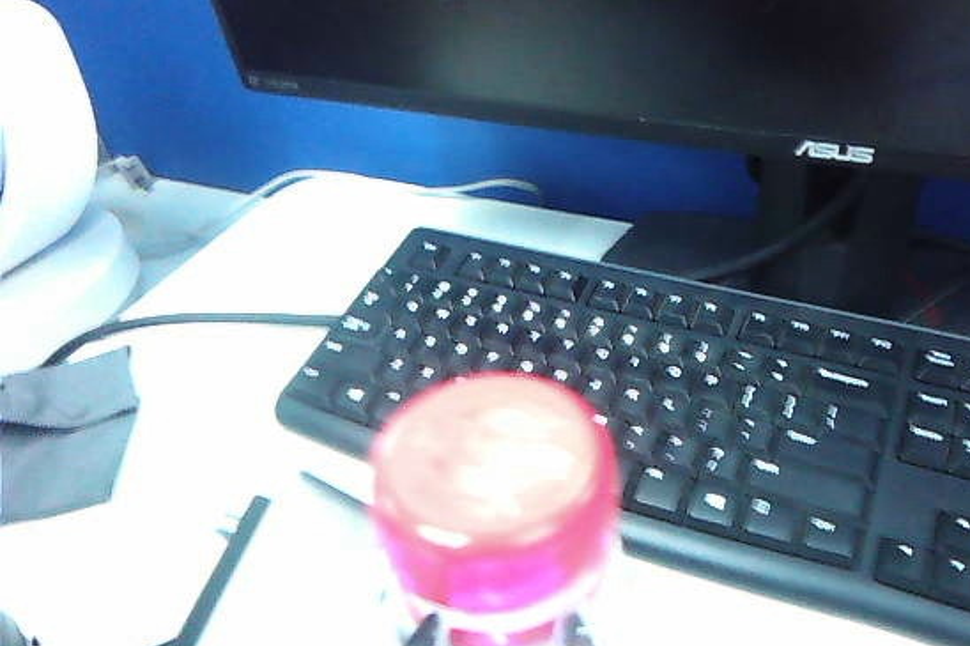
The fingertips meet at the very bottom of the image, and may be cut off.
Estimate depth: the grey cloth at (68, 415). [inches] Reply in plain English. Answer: I'd say 16.6in.
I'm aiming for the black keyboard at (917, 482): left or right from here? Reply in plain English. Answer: Looks like right.
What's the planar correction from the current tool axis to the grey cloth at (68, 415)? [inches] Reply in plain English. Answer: You'd move 10.3in to the left and 7.3in down.
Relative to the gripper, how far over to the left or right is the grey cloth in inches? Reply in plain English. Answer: About 10.3in to the left, I think.
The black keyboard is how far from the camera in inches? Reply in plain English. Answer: Estimated at 13.3in.
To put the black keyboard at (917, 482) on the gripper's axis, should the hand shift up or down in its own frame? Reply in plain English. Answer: Go down.
